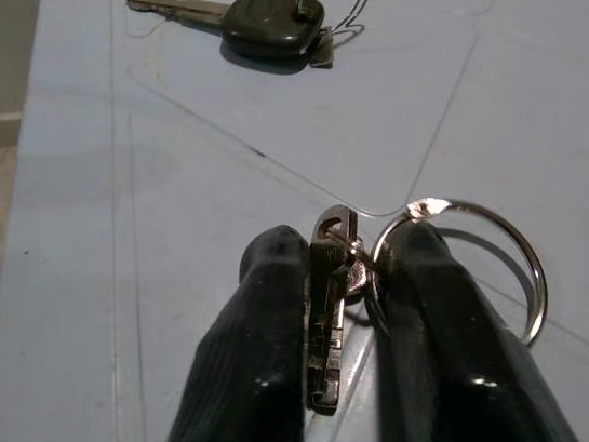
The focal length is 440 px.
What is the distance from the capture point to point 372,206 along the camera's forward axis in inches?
4.84

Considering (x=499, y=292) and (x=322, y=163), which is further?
(x=322, y=163)

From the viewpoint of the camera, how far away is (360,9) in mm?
177

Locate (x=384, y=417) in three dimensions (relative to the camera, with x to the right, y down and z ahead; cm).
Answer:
(1.9, 4.1, 9.1)

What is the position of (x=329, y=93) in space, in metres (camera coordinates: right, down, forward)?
(0.012, -0.044, 0.149)

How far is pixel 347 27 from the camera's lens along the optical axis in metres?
0.169

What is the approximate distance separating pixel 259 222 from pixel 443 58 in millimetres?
97

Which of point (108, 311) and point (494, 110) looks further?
point (494, 110)

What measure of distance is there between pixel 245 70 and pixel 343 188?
61 mm

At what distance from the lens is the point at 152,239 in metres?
0.115

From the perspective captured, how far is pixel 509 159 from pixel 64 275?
0.455 ft

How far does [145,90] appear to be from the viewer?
0.147 m

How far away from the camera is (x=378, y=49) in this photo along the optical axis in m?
0.163

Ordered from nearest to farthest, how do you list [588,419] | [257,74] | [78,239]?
[588,419] → [78,239] → [257,74]

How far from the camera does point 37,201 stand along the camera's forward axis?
0.120 metres

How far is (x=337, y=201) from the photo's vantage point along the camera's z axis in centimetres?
12.3

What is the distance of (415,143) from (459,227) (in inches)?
1.16
